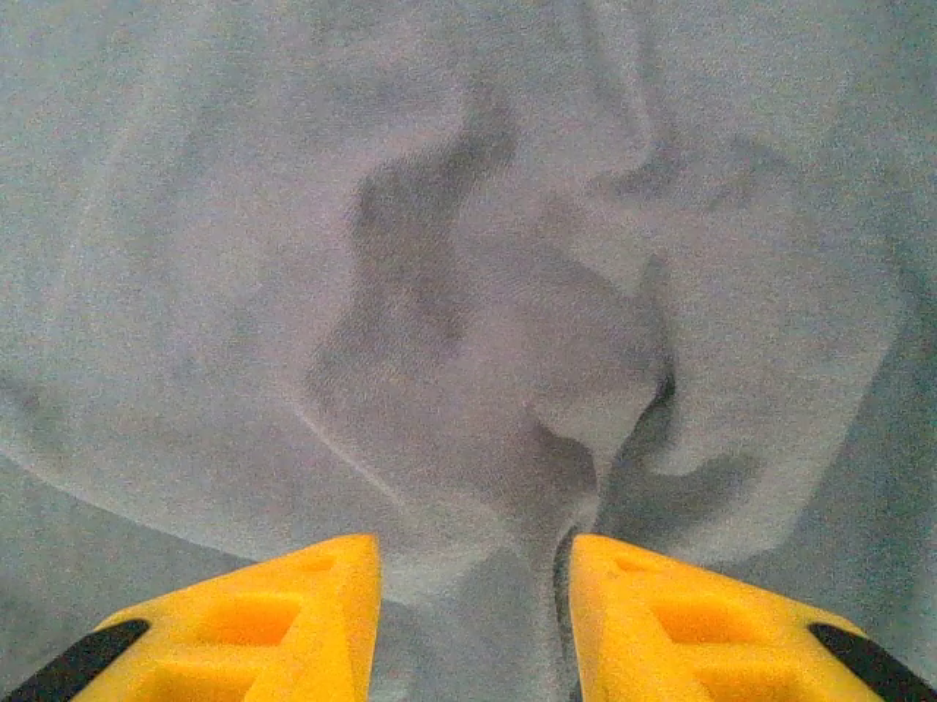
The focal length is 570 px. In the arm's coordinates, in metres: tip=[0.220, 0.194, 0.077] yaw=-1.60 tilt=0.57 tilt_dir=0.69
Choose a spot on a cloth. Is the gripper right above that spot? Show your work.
Cloth: pixel (479, 281)
Spot straight below the gripper: (567, 472)
Error right in the picture ≈ -0.024 m
Error up in the picture ≈ 0.050 m
Picture right, in the arm's axes = (cos(yaw), sin(yaw)) = (cos(-1.60), sin(-1.60)) = (-0.029, -1.000)
Picture up, in the arm's axes = (-sin(yaw), cos(yaw)) = (1.000, -0.029)
Move = error right · picture right + error up · picture up = -0.024 · (-0.029, -1.000) + 0.050 · (1.000, -0.029) = (0.051, 0.023) m
Target = tip + move = (0.220, 0.194) + (0.051, 0.023) = (0.271, 0.217) m
Distance to move = √(0.051² + 0.023²) = 0.056 m
Lined up (within 0.02 m)? 0.056 ≥ 0.02, so no
